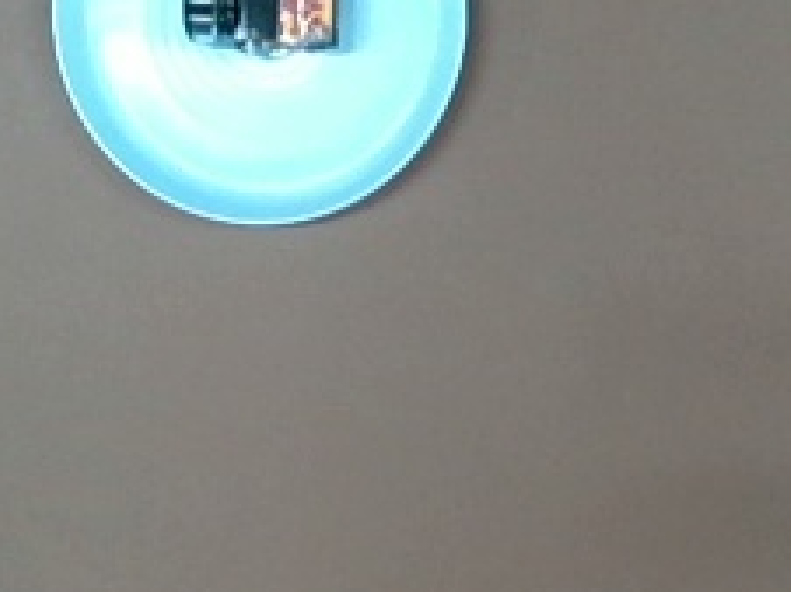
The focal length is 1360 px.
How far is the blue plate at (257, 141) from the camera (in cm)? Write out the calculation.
Real span ≈ 18.3 cm
Edges: (54, 12), (463, 12)
Span in the image = 463 − 54 = 409 px
Depth = focal length × real span ÷ span in the image = 1360 × 18.3 ÷ 409 = 60.9 cm
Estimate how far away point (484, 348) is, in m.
0.636
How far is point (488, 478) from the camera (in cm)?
64.3
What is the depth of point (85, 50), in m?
0.610
